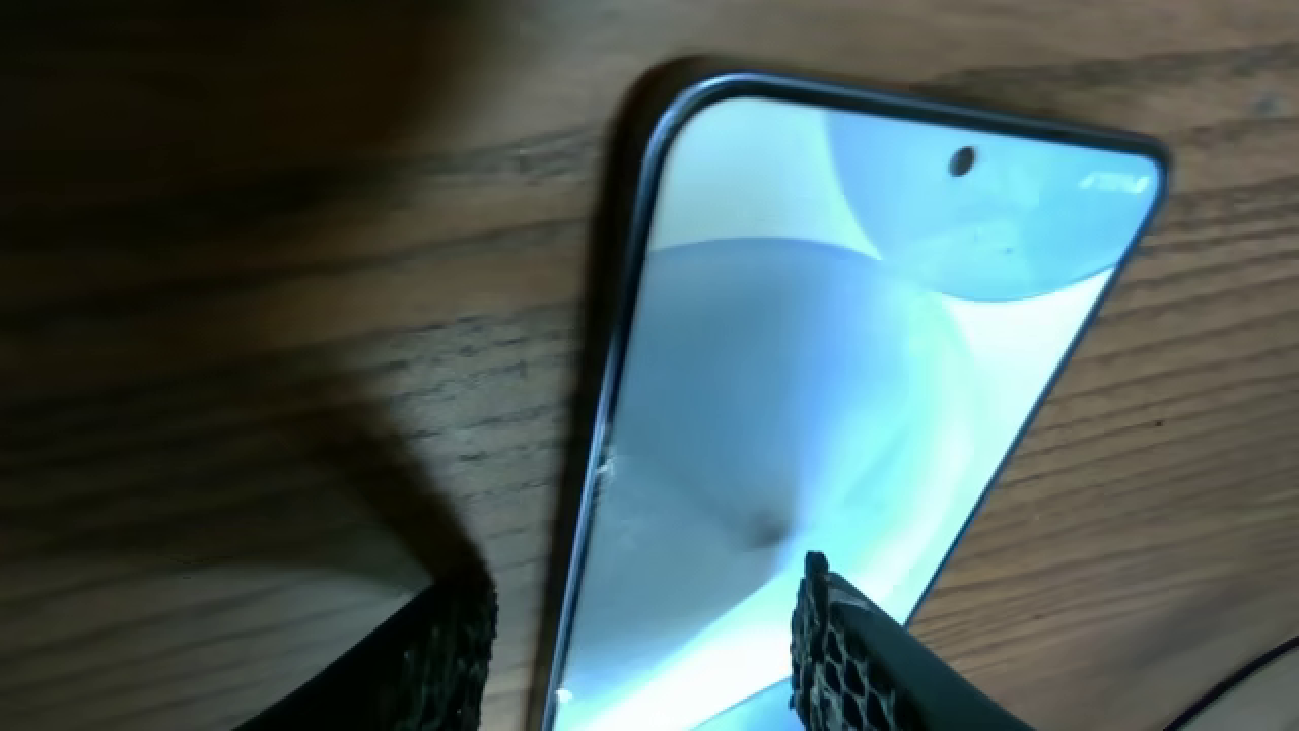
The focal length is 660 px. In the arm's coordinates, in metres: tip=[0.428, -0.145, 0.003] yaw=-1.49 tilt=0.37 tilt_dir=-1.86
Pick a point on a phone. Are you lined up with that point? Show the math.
Phone: pixel (873, 240)
Spot straight below the gripper: (634, 576)
Gap right in the picture ≈ 0.031 m
Gap up in the picture ≈ 0.050 m
Picture right, in the arm's axes = (cos(yaw), sin(yaw)) = (cos(-1.49), sin(-1.49)) = (0.081, -0.997)
Picture up, in the arm's axes = (-sin(yaw), cos(yaw)) = (0.997, 0.081)
Move = gap right · picture right + gap up · picture up = 0.031 · (0.081, -0.997) + 0.050 · (0.997, 0.081) = (0.052, -0.027) m
New position = tip + move = (0.428, -0.145) + (0.052, -0.027) = (0.480, -0.172) m
Length of the move = √(0.052² + (-0.027)²) = 0.059 m
Lined up (within 0.02 m)? 0.059 ≥ 0.02, so no
